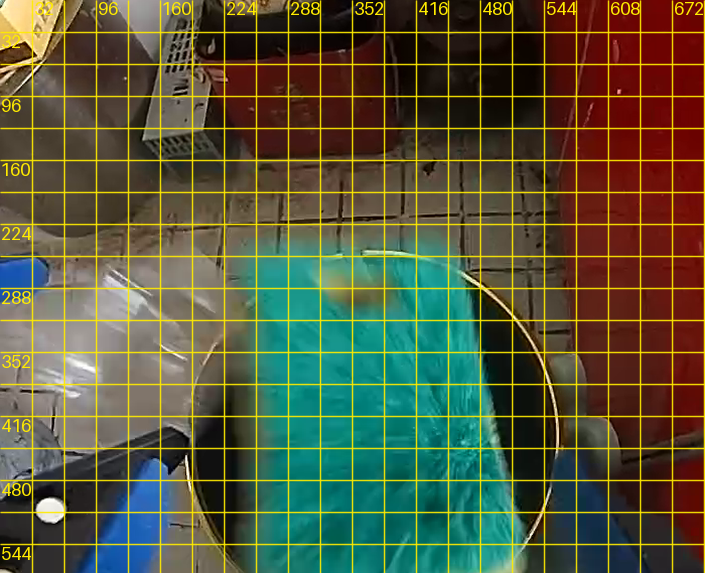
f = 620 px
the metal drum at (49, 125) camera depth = 815 mm
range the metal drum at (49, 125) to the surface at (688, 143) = 829 mm
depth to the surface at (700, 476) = 289 mm
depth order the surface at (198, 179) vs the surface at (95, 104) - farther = The surface at (198, 179)
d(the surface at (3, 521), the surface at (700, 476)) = 324 mm
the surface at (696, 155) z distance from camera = 294 mm
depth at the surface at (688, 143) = 306 mm
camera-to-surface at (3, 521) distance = 115 mm
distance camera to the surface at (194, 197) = 1059 mm
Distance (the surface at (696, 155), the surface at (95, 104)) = 842 mm
